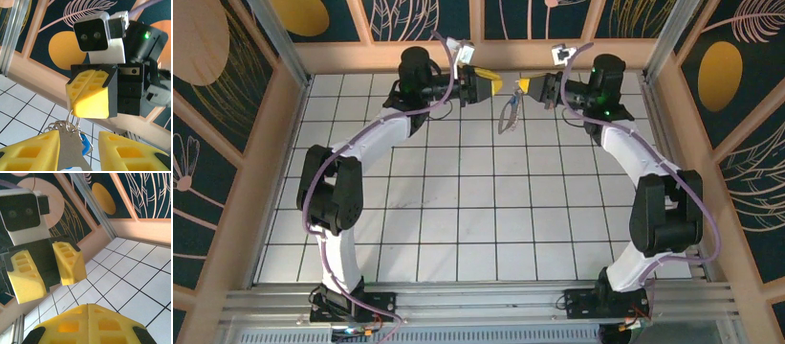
[INFO] the keys @ (70, 147) z distance from camera (cm): 12.8
[INFO] the spot at pixel (9, 37) z distance from camera (cm): 61.1
[INFO] the spot at pixel (42, 54) z distance from camera (cm): 65.7
[INFO] the spot at pixel (59, 21) z distance from camera (cm): 59.6
[INFO] the spot at pixel (89, 87) z distance from camera (cm): 15.0
[INFO] the spot at pixel (106, 77) z distance from camera (cm): 15.7
[INFO] depth of the spot at pixel (138, 143) (cm): 7.4
[INFO] the spot at pixel (137, 84) range from camera (cm): 18.2
